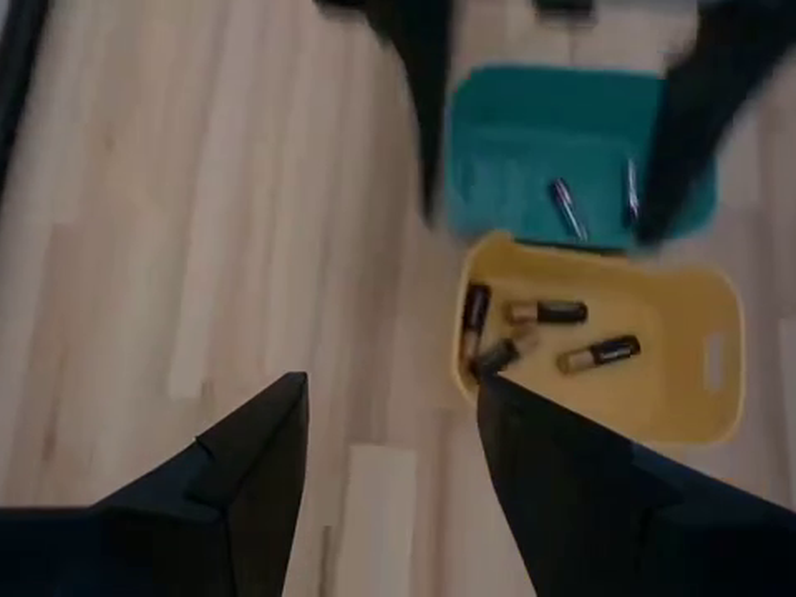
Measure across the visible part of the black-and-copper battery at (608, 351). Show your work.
Real size ≈ 5.4 cm
Edges: (558, 365), (639, 343)
Size in the image = sqrt((639 - 558)^2 + (365 - 343)^2) = 84 px
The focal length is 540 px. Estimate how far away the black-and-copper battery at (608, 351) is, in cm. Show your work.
Distance = focal length * real size / size in the image = 540 * 5.4 / 84 = 34.7 cm
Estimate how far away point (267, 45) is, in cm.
38.7
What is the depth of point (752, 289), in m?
0.35
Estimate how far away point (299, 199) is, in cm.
36.2
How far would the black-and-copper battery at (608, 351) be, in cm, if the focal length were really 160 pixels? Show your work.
Distance = focal length * real size / size in the image = 160 * 5.4 / 84 = 10.3 cm
